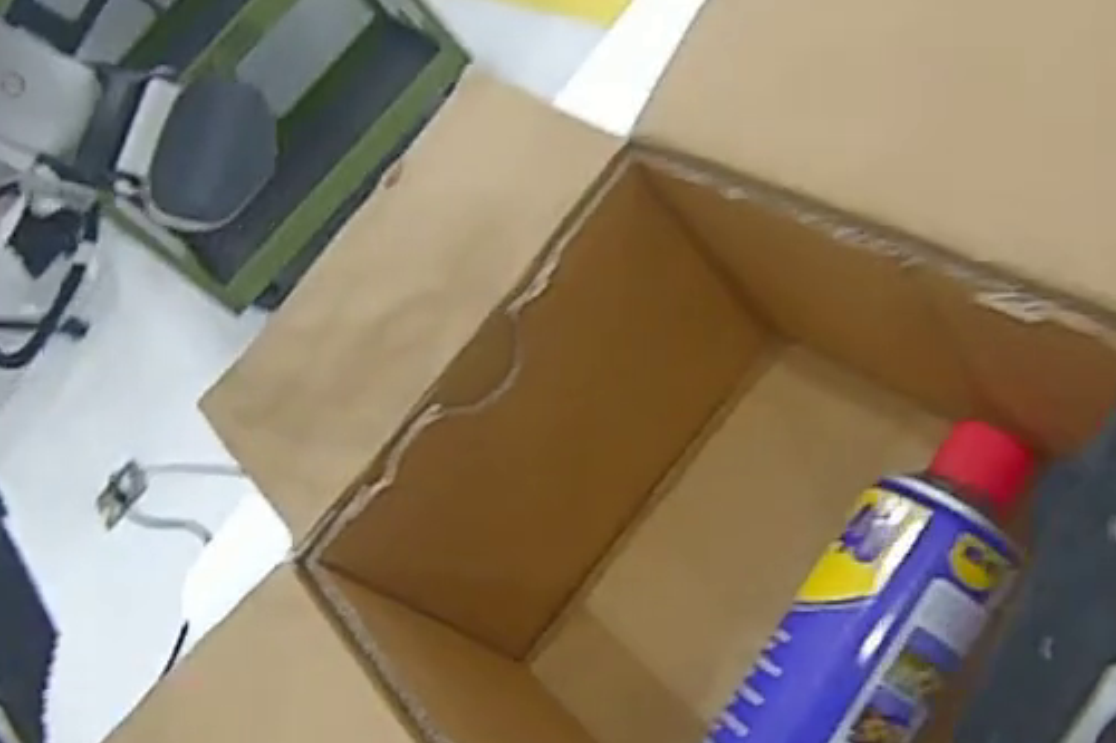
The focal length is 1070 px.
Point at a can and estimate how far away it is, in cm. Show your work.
Pixel: (851, 695)
Edges: (795, 603), (934, 692)
Apparent span = sqrt((934 - 795)^2 + (692 - 603)^2) = 165 px
Actual span: about 6.0 cm
Depth = focal length * actual span / apparent span = 1070 * 6.0 / 165 = 38.9 cm
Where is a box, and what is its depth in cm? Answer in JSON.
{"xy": [422, 695], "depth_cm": 39.9}
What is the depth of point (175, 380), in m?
2.052
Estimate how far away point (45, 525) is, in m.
2.043
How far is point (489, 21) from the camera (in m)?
2.140
